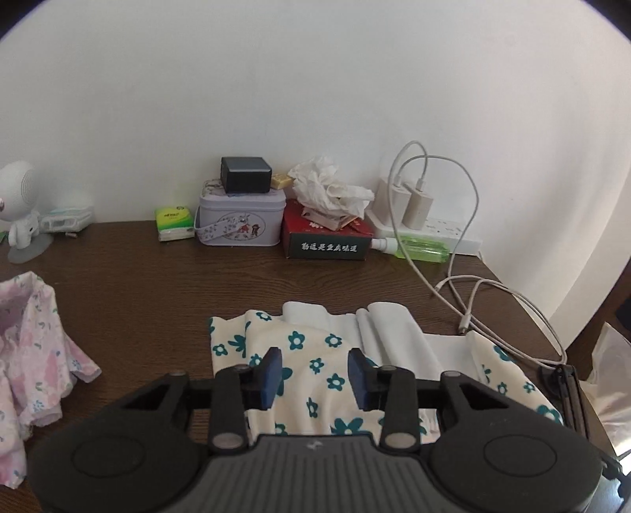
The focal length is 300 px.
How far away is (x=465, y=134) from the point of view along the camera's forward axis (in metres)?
0.387

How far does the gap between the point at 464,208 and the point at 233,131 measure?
0.404m

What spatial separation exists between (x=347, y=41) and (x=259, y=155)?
19.5 cm

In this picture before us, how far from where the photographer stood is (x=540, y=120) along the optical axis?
37.7cm

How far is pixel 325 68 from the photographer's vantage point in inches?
11.74

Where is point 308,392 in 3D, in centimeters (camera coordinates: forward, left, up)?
(20.2, 0.6, -7.6)

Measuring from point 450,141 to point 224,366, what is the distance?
1.442 feet

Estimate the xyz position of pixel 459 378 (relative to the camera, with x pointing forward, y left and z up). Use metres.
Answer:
(0.087, -0.047, -0.030)

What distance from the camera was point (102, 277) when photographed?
0.263m

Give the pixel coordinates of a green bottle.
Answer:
(422, 251)

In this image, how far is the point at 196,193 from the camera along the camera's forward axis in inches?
14.52

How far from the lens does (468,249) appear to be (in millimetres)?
449

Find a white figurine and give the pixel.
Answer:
(19, 217)

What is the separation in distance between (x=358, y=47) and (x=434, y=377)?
0.385m

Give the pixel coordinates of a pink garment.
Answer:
(31, 347)

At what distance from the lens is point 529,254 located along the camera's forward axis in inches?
23.60

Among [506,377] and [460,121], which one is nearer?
[506,377]

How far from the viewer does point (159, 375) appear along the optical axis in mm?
197

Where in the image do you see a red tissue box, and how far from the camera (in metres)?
[327,237], 0.344 metres

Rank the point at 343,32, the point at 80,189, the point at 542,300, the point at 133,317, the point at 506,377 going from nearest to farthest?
the point at 506,377 < the point at 133,317 < the point at 343,32 < the point at 80,189 < the point at 542,300

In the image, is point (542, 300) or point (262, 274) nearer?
point (262, 274)

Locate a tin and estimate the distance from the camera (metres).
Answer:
[241, 219], 0.331 metres
